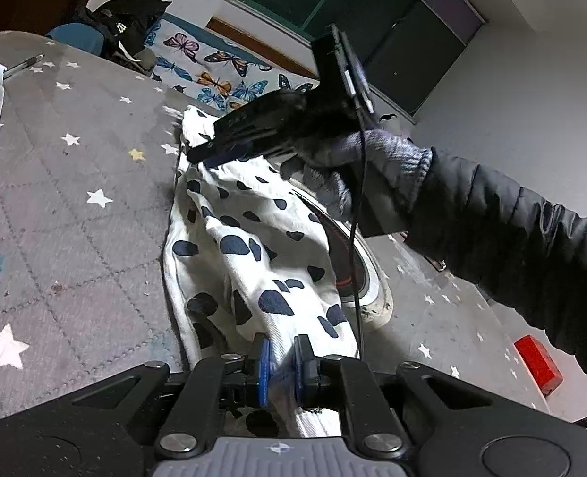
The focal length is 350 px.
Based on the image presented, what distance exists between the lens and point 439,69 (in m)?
2.893

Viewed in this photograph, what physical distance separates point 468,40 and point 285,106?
11.400ft

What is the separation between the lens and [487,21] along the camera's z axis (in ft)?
8.380

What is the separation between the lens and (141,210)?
29.2cm

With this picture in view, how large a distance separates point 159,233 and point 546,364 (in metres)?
1.697

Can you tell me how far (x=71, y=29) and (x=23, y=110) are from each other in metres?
1.181

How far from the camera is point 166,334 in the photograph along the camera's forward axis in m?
0.212

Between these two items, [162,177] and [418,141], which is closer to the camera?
[162,177]

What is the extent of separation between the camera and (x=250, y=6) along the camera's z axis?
2264 millimetres

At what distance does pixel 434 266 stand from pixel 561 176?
1797mm

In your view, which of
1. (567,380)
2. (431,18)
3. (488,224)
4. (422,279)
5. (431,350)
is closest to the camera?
(488,224)

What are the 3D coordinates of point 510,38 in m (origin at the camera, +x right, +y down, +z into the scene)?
(1.912, -1.780, 2.296)

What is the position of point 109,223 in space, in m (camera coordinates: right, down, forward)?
(-0.146, -0.013, 0.255)

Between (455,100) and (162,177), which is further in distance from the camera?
(455,100)

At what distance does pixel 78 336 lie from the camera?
0.170 metres

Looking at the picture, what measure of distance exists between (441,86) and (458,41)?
513mm

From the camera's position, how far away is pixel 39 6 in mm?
1403

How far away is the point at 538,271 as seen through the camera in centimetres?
24.0

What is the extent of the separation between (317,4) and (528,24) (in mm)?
1799

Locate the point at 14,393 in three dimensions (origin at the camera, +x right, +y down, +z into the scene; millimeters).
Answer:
(-137, 74, 120)

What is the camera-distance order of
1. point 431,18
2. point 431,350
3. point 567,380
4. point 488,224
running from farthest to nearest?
point 431,18 → point 567,380 → point 431,350 → point 488,224

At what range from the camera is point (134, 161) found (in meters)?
0.347

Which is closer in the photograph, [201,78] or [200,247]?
[200,247]
